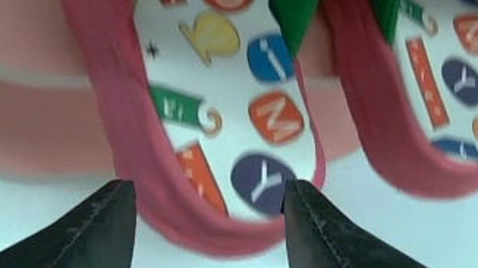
In the left-right direction, how far is the flip-flop at pixel column 189, row 22 from the fingers? Tell me briefly.
Close to 10 mm to the left.
Along the gripper's axis, how far is the flip-flop at pixel column 189, row 22 ahead of the jaws? Tell me briefly.
About 94 mm.
